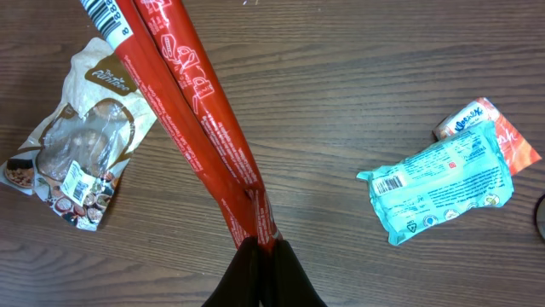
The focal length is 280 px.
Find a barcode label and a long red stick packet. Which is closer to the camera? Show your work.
Barcode label: pixel (387, 183), depth ≈ 27.4 cm
Long red stick packet: pixel (163, 13), depth ≈ 7.1 cm
Depths: 7.1 < 27.4
Answer: long red stick packet
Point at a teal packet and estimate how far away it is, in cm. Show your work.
Position in the image: (449, 180)
Edges: (425, 150), (453, 217)
Size in pixels = √((453 − 425)² + (217 − 150)²) = 73 px
Physical size ≈ 6.5 cm
Distance = focal length × physical size / size in pixels = 280 × 6.5 / 73 = 24.9 cm
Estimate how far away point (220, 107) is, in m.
0.081
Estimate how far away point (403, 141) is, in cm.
29.6
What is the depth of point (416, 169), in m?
0.263
